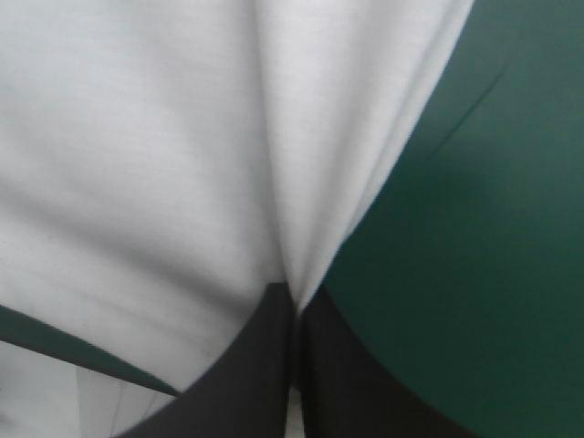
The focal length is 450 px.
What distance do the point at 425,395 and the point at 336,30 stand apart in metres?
0.129

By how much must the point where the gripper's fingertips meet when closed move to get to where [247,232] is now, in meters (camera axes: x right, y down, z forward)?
(-0.015, -0.022, 0.015)

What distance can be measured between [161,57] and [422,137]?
0.076m

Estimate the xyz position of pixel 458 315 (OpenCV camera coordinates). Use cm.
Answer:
(5.5, 3.9, 15.0)

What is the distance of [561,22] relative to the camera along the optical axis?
0.115m

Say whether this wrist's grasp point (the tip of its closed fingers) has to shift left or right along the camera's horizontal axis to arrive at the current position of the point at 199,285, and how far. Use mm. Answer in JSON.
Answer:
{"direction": "left", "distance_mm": 31}

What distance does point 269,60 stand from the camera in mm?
117

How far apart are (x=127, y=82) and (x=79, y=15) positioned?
2.0cm

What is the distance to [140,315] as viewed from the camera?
0.156 metres

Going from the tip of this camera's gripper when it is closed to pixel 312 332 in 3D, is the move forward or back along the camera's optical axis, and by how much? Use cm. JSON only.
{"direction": "back", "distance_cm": 3.0}

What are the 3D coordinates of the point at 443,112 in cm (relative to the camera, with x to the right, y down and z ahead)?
(4.2, -2.4, 12.6)

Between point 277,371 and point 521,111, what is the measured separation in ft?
0.314

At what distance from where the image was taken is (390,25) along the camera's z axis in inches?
4.34

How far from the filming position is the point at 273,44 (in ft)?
0.377

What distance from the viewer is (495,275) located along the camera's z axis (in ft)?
0.470

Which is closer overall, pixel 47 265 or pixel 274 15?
pixel 274 15

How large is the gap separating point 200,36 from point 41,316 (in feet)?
0.376

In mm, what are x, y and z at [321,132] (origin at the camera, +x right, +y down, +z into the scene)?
(8, -17, 120)

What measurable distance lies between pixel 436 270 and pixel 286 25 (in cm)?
8.7

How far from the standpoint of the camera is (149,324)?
6.18 inches

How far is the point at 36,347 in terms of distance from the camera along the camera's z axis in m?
0.169

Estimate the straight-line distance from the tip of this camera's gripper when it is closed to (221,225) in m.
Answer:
0.036

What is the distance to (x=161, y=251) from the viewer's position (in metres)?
0.143

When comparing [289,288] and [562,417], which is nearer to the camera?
[289,288]
